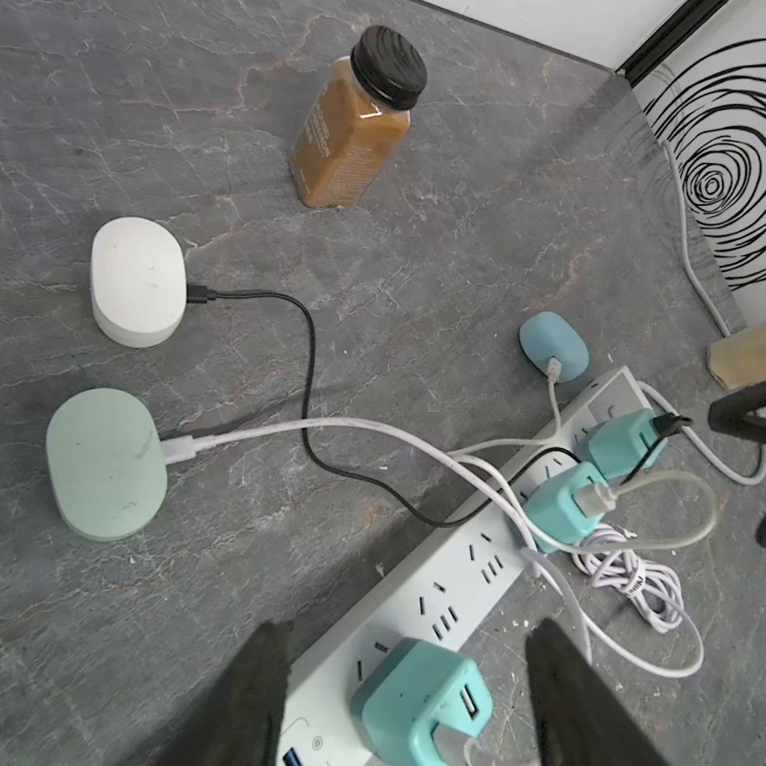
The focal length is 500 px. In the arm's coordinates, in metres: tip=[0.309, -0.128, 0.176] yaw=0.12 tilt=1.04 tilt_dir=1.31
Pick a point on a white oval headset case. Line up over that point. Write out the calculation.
White oval headset case: pixel (137, 280)
Where the gripper would land: (204, 626)
Error right in the image ≈ -0.059 m
Error up in the image ≈ 0.138 m
Image right, in the arm's axes = (cos(yaw), sin(yaw)) = (cos(0.12), sin(0.12)) = (0.993, 0.120)
Image up, in the arm's axes = (-sin(yaw), cos(yaw)) = (-0.120, 0.993)
Move = error right × image right + error up × image up = -0.059 × (0.993, 0.120) + 0.138 × (-0.120, 0.993) = (-0.075, 0.130) m
Goal = tip + move = (0.309, -0.128) + (-0.075, 0.130) = (0.234, 0.002) m
Distance to move = √((-0.075)² + 0.130²) = 0.150 m
Lined up to begin with (within 0.02 m)? 0.150 ≥ 0.02, so no
